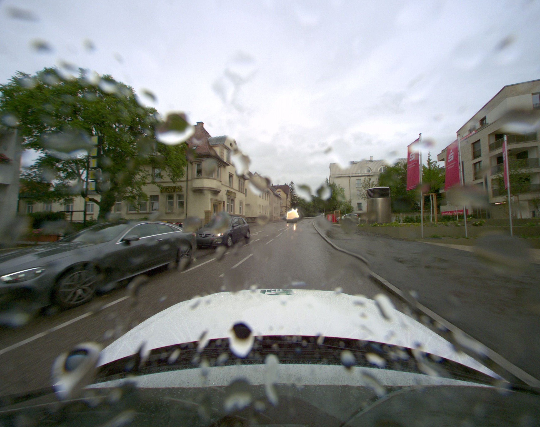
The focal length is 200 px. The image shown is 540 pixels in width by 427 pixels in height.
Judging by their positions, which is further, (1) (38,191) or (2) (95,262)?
(1) (38,191)

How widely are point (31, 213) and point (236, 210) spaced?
63.4 ft

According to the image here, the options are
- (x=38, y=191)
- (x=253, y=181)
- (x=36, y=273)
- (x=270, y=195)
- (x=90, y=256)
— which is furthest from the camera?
(x=270, y=195)

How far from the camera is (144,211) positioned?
2406 centimetres

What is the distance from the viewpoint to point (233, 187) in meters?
28.3

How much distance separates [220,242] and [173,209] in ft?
55.1

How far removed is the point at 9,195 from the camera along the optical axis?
11978mm

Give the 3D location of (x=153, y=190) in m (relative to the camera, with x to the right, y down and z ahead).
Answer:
(-14.15, -2.54, 23.74)

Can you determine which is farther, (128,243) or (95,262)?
(128,243)

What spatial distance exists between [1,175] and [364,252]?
19736 millimetres

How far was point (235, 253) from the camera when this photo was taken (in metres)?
7.99

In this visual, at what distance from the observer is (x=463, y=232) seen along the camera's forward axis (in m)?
12.2

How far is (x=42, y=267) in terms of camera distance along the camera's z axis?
10.3 ft

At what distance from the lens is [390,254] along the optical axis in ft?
23.8

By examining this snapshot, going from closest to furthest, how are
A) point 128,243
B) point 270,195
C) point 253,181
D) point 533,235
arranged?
point 128,243 < point 533,235 < point 253,181 < point 270,195

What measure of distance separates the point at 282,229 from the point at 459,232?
1282cm

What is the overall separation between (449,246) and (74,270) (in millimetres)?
12524

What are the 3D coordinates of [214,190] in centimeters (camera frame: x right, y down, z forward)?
(-661, -238, 2249)

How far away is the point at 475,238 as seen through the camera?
1090 centimetres

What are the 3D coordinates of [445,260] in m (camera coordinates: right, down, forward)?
(5.33, 1.47, 6.27)

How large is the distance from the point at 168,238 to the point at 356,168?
51.9 metres

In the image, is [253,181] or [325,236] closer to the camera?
[325,236]

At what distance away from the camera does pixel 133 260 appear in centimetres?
457
